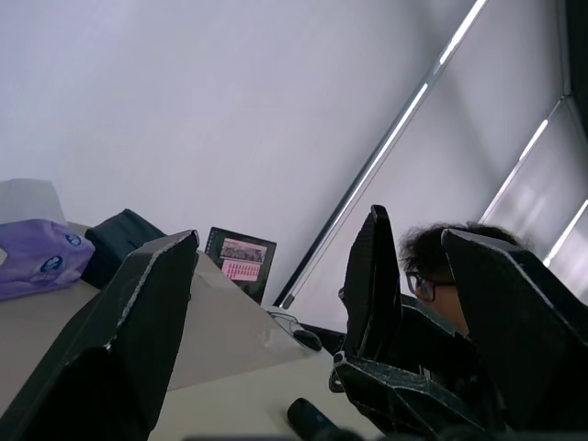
Query: Which is further into the scene, the spot at <379, 377> or the spot at <115, 298>?
Result: The spot at <379, 377>
Query: The spot at <537, 290> and the spot at <109, 223>: which is further from the camera?
Result: The spot at <109, 223>
Query: Of the spot at <358, 327> and the spot at <503, 250>, which sits deeper in the scene?
Result: The spot at <358, 327>
Query: Need depth of the spot at <386, 223> from the camera. Report lengths in mm. No need to be exact.
Result: 129 millimeters
Query: Measure the straight-line distance from the spot at <358, 327> to the spot at <379, 377>. Report lengths in mm. No need to be exact.
Result: 42 millimeters
Query: Let me check the distance from the spot at <109, 223> to the spot at <115, 298>. Report lengths in mm. No need to be exact.
Result: 582 millimeters
